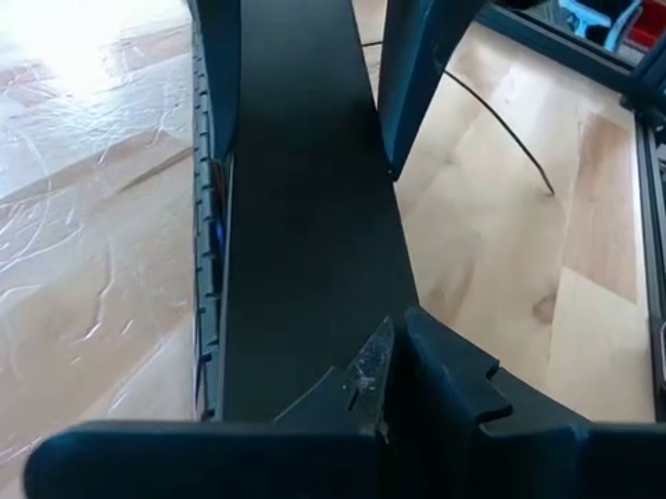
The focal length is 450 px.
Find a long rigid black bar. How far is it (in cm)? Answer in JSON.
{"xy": [319, 279], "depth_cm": 11.2}
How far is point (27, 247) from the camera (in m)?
0.162
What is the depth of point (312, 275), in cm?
11.3
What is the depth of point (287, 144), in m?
0.135
